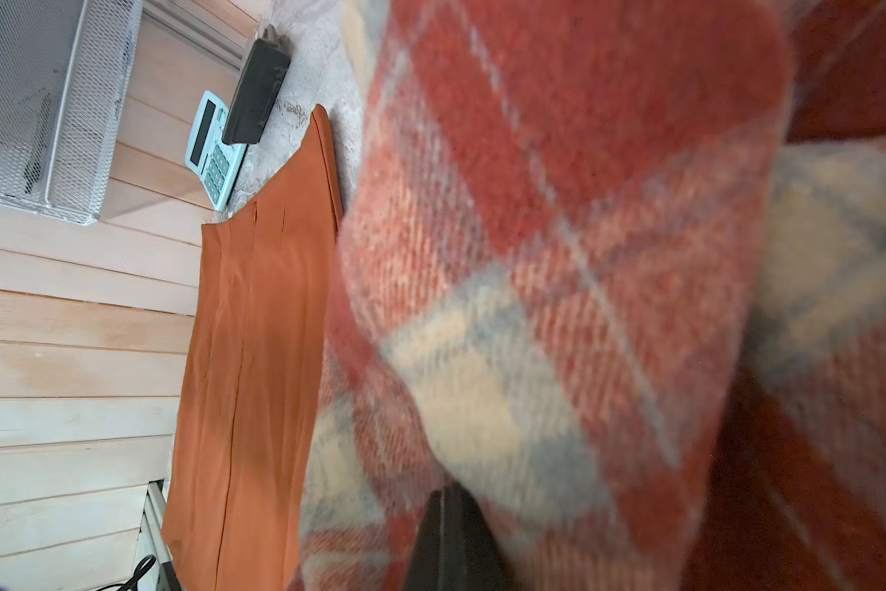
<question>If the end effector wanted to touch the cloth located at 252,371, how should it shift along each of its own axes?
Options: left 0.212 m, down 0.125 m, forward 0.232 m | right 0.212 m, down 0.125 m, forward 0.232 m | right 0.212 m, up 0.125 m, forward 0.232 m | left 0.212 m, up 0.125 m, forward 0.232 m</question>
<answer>left 0.212 m, down 0.125 m, forward 0.232 m</answer>
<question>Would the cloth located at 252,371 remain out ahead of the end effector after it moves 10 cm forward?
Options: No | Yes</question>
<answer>Yes</answer>
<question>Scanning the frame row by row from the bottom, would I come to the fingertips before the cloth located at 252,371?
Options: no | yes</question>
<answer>yes</answer>
